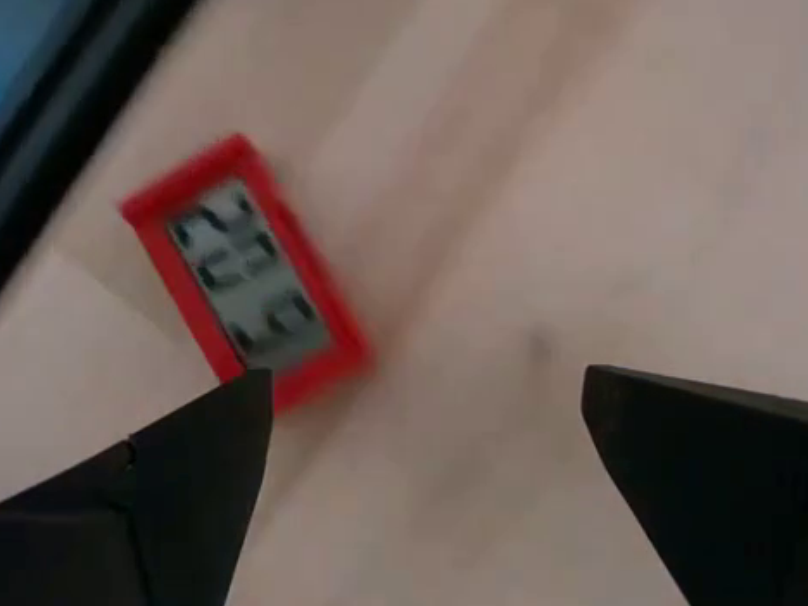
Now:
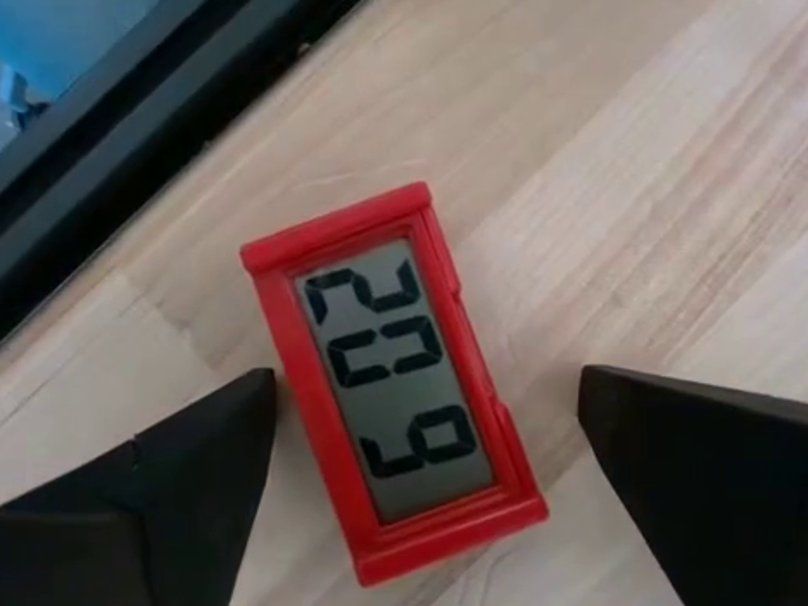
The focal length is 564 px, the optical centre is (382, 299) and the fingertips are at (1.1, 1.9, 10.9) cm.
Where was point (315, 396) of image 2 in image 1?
[192, 301]
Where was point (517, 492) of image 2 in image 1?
[348, 346]
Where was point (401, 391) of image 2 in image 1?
[256, 289]
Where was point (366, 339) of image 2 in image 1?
[223, 254]
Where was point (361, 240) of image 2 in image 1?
[206, 183]
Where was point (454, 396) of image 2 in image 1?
[293, 286]
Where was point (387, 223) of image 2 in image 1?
[221, 167]
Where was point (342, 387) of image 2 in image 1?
[212, 293]
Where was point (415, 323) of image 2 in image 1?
[255, 236]
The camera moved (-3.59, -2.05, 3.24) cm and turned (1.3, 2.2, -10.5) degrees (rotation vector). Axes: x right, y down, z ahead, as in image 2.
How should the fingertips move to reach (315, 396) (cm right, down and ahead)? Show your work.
Same point in image 1: (192, 301)
Lens distortion: small
Without the rotation = (192, 301) rotated by (-1.3, -2.2, 10.5) degrees = (169, 277)
Shift in x = 169 − 315 = -146 px
Pixels from centre = 169 − 382 = -213 px
Depth = (focal length × move right − pixels from centre × move ahead) ÷ shift = (564 × (-3.59) − (-213) × 3.24) ÷ (-146) = (-2024.76 − (-690.12)) ÷ (-146) = -1334.64 ÷ (-146) = 9.1 cm
Right of the camera = (x − centre x) × depth ÷ focal length = (315 − 382) × 9.1 ÷ 564 = -1.1 cm
Down from the camera = (y − centre y) × depth ÷ focal length = (396 − 299) × 9.1 ÷ 564 = 1.6 cm
Offset = (right, down, depth) − fingertips = (-1.1, 1.6, 9.1) − (1.1, 1.9, 10.9) = (-2.2, -0.3, -1.8) cm
Between the fingers? maybe
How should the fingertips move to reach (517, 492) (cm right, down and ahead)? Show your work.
Same point in image 1: (348, 346)
Lens distortion: small
Without the rotation = (348, 346) rotated by (-1.3, -2.2, 10.5) degrees = (317, 350)
Shift in x = 317 − 517 = -200 px
Pixels from centre = 317 − 382 = -65 px
Depth = (focal length × move right − pixels from centre × move ahead) ÷ shift = (564 × (-3.59) − (-65) × 3.24) ÷ (-200) = (-2024.76 − (-210.6)) ÷ (-200) = -1814.16 ÷ (-200) = 9.1 cm
Right of the camera = (x − centre x) × depth ÷ focal length = (517 − 382) × 9.1 ÷ 564 = 2.2 cm
Down from the camera = (y − centre y) × depth ÷ focal length = (492 − 299) × 9.1 ÷ 564 = 3.1 cm
Offset = (right, down, depth) − fingertips = (2.2, 3.1, 9.1) − (1.1, 1.9, 10.9) = (1.1, 1.2, -1.8) cm
Between the fingers? yes
